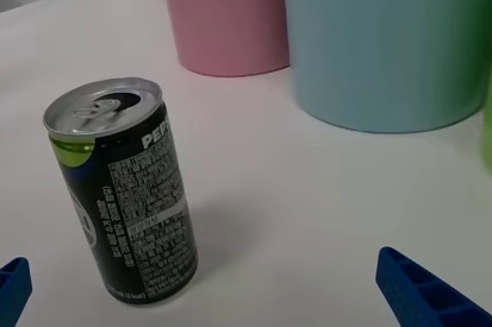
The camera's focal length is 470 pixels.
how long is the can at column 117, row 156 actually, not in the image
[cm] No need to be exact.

11 cm.

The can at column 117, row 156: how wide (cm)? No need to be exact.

5 cm.

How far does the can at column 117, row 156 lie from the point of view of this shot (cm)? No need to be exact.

19 cm.

